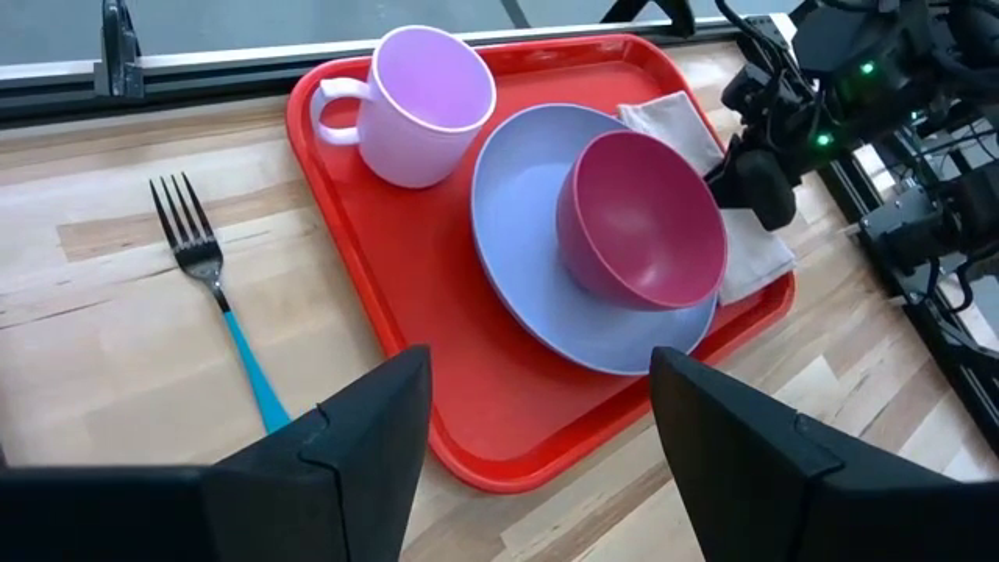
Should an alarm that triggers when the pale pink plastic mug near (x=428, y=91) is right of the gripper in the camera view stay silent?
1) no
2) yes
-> 2
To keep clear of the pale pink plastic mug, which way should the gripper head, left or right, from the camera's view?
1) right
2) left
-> 1
